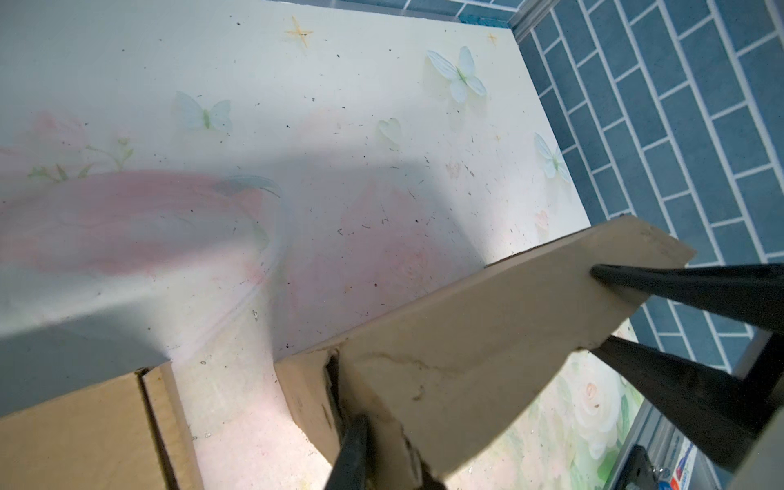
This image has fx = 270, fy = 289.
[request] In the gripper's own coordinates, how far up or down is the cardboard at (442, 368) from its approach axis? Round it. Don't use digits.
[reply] Two centimetres up.
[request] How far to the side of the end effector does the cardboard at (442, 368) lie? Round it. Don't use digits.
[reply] Two centimetres right.
